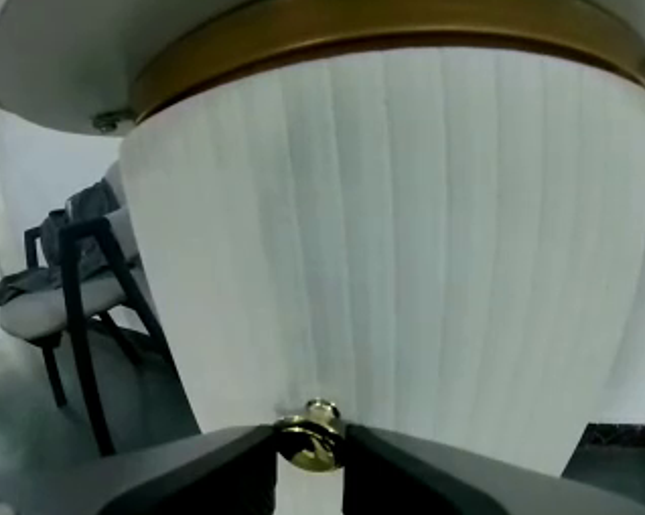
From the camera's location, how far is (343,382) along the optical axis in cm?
10.2

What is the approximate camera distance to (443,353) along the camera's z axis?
0.091 metres

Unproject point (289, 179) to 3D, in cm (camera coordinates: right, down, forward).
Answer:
(-1.0, -2.3, 8.6)

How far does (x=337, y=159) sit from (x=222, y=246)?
1.94 inches

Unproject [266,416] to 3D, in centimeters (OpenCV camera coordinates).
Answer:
(-2.3, 6.6, 11.6)

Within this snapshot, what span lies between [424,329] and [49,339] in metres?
0.793

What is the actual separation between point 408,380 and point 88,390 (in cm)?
79.0

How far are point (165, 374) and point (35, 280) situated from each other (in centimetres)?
54.7

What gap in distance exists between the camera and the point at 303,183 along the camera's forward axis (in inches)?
3.36

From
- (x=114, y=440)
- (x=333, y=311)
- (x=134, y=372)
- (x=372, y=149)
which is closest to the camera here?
(x=372, y=149)

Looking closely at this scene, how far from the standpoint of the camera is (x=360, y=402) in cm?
10.2

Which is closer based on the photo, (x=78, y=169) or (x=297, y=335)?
(x=297, y=335)

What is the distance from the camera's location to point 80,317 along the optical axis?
56.0cm

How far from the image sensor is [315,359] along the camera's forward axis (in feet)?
0.336

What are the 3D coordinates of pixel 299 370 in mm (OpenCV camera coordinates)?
(-8, 41, 105)

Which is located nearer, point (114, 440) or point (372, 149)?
point (372, 149)

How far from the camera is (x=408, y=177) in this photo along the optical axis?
0.074 metres

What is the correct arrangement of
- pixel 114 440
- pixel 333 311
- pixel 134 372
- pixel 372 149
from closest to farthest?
pixel 372 149 < pixel 333 311 < pixel 114 440 < pixel 134 372

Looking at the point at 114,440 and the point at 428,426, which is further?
the point at 114,440

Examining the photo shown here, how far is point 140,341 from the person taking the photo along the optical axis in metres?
1.127

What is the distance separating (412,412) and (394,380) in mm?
16

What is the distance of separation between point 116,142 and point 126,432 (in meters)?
0.933

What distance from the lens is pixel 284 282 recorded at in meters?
0.098
